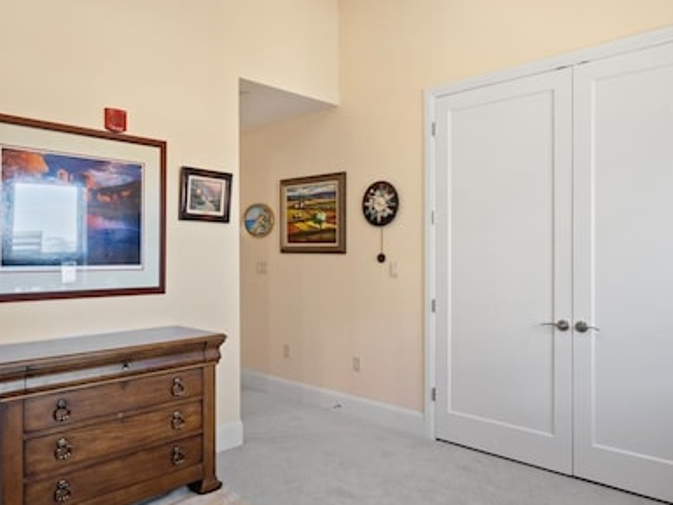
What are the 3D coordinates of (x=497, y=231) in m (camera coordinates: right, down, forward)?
(1.06, -0.14, 3.67)

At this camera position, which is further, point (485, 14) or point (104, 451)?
point (485, 14)

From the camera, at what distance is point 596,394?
10.8ft

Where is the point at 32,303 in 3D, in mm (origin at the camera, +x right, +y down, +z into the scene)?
(-1604, 266, 2660)

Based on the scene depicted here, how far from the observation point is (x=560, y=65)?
3404 millimetres

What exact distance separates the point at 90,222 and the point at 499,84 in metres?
2.76

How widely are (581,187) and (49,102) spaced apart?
3.09 meters

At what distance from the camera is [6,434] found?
2137 millimetres

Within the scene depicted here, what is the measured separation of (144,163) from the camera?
3156 mm

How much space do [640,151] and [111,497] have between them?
11.0 feet

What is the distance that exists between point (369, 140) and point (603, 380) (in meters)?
2.37

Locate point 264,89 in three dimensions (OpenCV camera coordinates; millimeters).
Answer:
(-567, -1258, 4065)

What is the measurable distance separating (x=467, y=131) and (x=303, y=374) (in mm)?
2540

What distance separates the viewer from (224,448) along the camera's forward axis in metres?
3.57

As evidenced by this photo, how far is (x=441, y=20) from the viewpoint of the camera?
12.9ft

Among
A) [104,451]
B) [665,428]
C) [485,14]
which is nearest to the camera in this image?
[104,451]

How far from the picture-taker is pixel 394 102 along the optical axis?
4196 mm

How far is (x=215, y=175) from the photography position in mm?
3553

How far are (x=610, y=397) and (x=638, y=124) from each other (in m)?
1.57

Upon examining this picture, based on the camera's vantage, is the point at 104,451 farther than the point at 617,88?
No

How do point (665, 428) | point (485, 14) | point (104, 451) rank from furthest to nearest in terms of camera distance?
point (485, 14) → point (665, 428) → point (104, 451)

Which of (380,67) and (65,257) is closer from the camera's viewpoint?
(65,257)

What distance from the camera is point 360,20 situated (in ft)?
14.4
